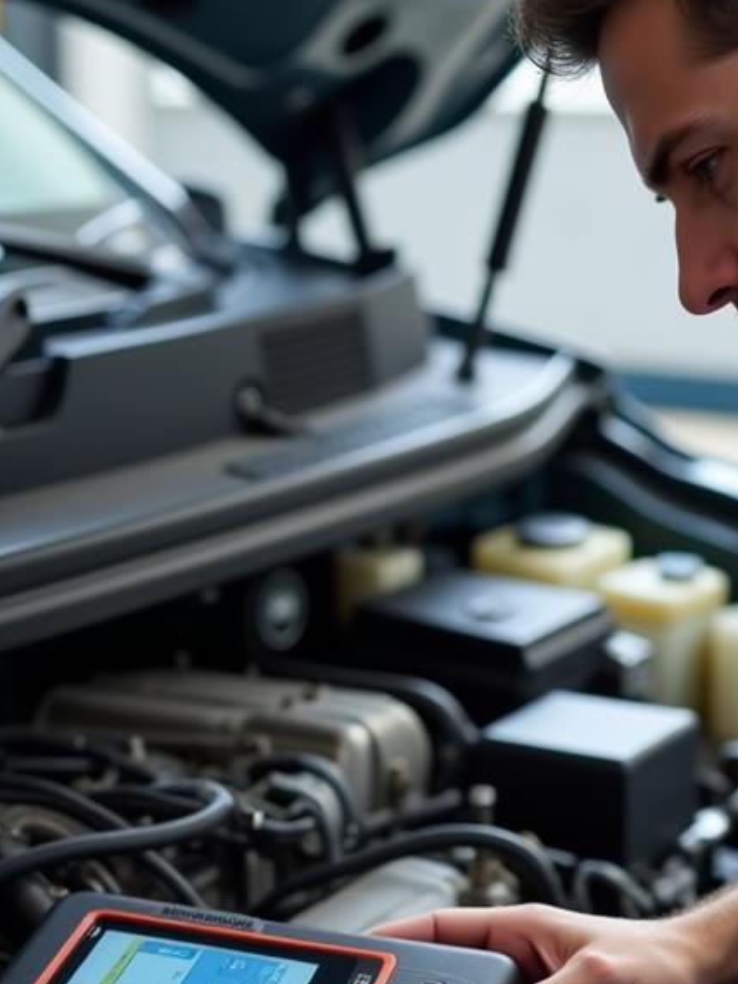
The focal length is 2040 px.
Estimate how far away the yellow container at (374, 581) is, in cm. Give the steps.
Opposite edges: (335, 595), (424, 553)
Actual size ≈ 9.6 cm
Size in the image = √((424 − 335)² + (595 − 553)²) = 98 px
Distance = focal length × actual size ÷ size in the image = 2040 × 9.6 ÷ 98 = 199.8 cm
